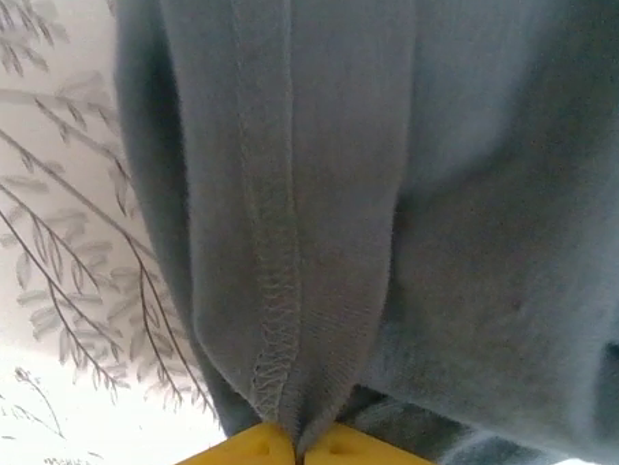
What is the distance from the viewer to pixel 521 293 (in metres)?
0.093

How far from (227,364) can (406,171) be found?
47 millimetres

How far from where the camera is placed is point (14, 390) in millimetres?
112

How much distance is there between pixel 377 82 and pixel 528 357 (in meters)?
0.055

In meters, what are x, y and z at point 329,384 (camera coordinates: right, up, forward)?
(0.003, -0.026, 0.090)

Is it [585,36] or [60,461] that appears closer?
[585,36]

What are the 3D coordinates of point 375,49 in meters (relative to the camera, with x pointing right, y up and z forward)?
(0.011, 0.030, 0.088)

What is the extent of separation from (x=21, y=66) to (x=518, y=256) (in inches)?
3.74

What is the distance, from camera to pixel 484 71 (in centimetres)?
9.3

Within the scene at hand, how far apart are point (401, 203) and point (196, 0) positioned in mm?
48

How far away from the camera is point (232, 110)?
0.286ft

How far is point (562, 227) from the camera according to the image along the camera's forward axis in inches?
3.65

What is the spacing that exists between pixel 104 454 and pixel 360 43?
0.335 feet

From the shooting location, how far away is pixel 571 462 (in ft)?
0.384

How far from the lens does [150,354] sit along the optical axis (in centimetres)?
11.0

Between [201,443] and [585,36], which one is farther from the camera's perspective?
[201,443]

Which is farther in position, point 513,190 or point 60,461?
point 60,461

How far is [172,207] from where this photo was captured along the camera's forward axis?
98 mm

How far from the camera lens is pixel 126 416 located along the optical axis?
0.114 meters

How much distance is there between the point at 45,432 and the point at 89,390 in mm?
16

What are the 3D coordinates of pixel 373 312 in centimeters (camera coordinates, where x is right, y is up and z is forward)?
(1.1, -1.4, 9.3)
